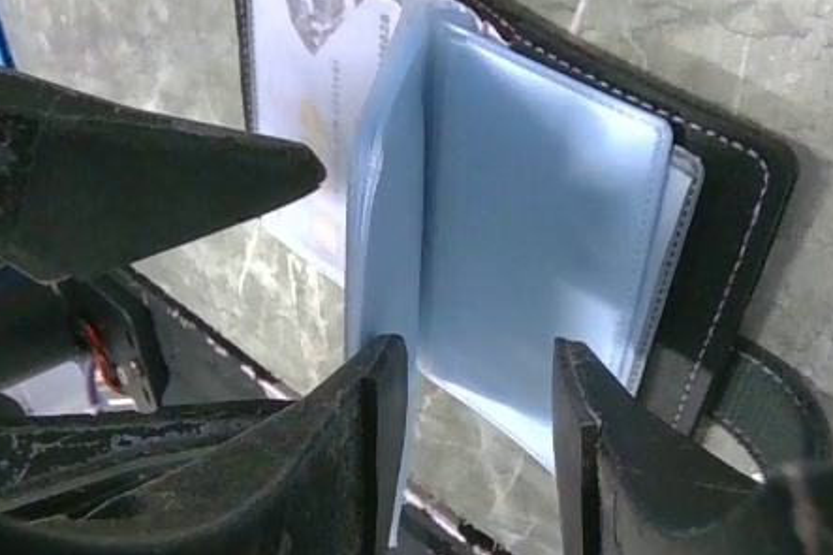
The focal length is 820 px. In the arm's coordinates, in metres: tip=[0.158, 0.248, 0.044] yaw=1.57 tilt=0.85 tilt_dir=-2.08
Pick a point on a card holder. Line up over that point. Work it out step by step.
Card holder: pixel (565, 198)
Spot straight below the gripper: (580, 296)
Offset right in the picture ≈ -0.004 m
Offset up in the picture ≈ 0.021 m
Picture right, in the arm's axes = (cos(yaw), sin(yaw)) = (cos(1.57), sin(1.57)) = (0.001, 1.000)
Picture up, in the arm's axes = (-sin(yaw), cos(yaw)) = (-1.000, 0.001)
Move = offset right × picture right + offset up × picture up = -0.004 × (0.001, 1.000) + 0.021 × (-1.000, 0.001) = (-0.021, -0.004) m
Target = tip + move = (0.158, 0.248) + (-0.021, -0.004) = (0.137, 0.244) m
Length of the move = √((-0.021)² + (-0.004)²) = 0.021 m
Already lined up (within 0.02 m)? 0.021 ≥ 0.02, so no
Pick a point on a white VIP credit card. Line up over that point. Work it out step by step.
White VIP credit card: pixel (328, 10)
Spot straight below the gripper: (580, 296)
Offset right in the picture ≈ -0.075 m
Offset up in the picture ≈ 0.047 m
Picture right, in the arm's axes = (cos(yaw), sin(yaw)) = (cos(1.57), sin(1.57)) = (0.001, 1.000)
Picture up, in the arm's axes = (-sin(yaw), cos(yaw)) = (-1.000, 0.001)
Move = offset right × picture right + offset up × picture up = -0.075 × (0.001, 1.000) + 0.047 × (-1.000, 0.001) = (-0.047, -0.075) m
Target = tip + move = (0.158, 0.248) + (-0.047, -0.075) = (0.111, 0.173) m
Length of the move = √((-0.047)² + (-0.075)²) = 0.089 m
Already lined up (within 0.02 m)? 0.089 ≥ 0.02, so no
